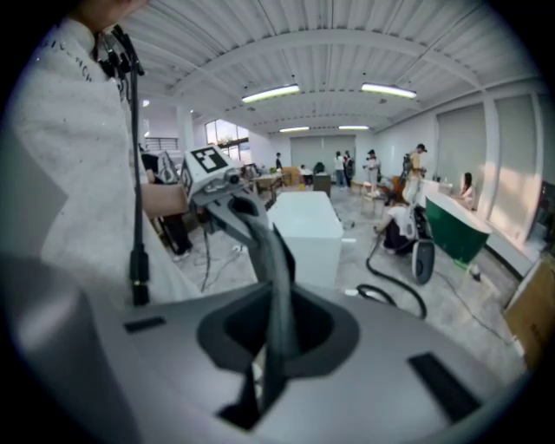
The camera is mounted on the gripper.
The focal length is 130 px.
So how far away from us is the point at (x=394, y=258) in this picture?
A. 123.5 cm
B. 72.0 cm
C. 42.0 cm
A. 123.5 cm
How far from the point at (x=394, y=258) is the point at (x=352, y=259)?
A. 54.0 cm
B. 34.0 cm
A. 54.0 cm
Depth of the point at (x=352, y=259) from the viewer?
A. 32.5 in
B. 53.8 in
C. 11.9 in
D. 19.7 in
B. 53.8 in
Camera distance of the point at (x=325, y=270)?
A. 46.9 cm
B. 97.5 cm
B. 97.5 cm
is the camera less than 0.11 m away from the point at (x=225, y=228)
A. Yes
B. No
B. No
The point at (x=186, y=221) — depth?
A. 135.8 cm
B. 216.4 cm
B. 216.4 cm
